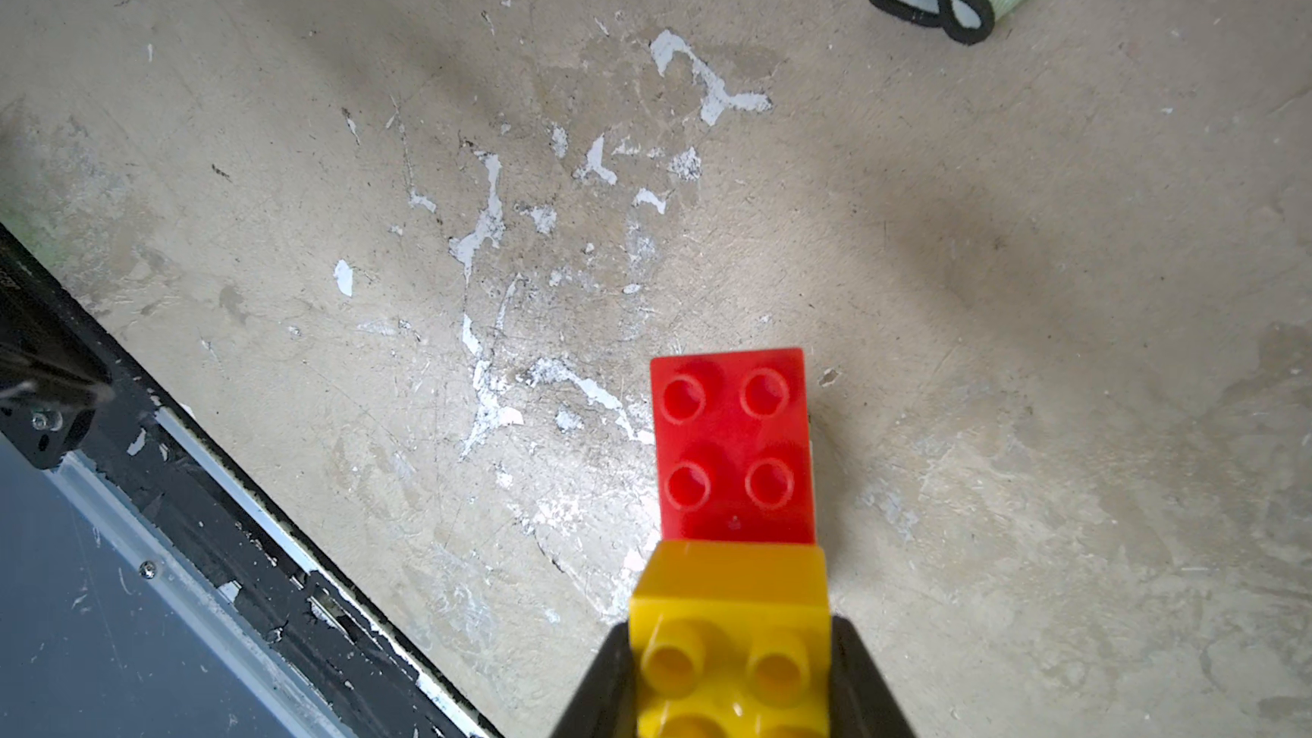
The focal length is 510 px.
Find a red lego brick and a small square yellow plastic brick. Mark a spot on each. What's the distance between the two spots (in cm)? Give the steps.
Red lego brick: pixel (730, 403), depth ≈ 10.2 cm
Small square yellow plastic brick: pixel (730, 604), depth ≈ 8.0 cm
Difference across the image ≈ 2.7 cm
Depth difference = 10.2 - 8.0 = 2.2 cm
Total distance = sqrt(difference across the image^2 + depth difference^2) = sqrt(2.7^2 + 2.2^2) = 3.5 cm
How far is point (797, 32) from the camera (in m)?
0.222
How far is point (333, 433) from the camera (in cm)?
28.1
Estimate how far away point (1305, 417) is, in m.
0.201
